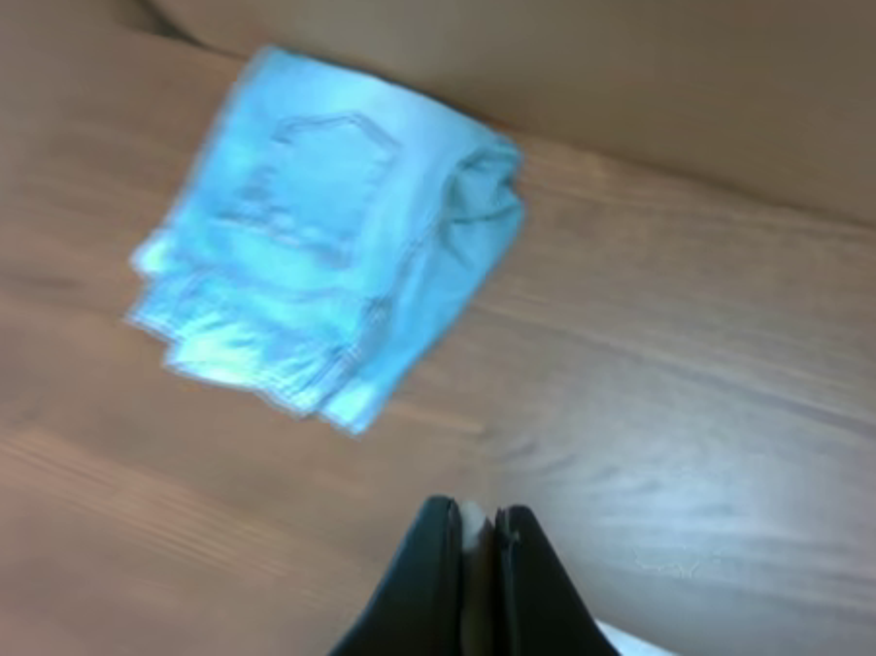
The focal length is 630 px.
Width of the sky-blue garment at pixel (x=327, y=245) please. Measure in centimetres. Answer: 24.2 cm
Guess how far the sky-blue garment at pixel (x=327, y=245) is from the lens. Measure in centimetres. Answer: 48.4 cm
